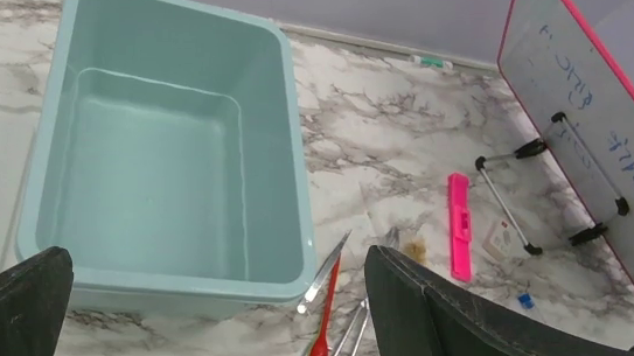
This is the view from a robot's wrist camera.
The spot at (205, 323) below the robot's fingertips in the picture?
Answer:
yes
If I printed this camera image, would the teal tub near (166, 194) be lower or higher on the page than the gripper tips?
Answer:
higher
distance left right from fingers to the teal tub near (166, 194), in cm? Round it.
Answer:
left: 7
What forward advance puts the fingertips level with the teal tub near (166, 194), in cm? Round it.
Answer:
26
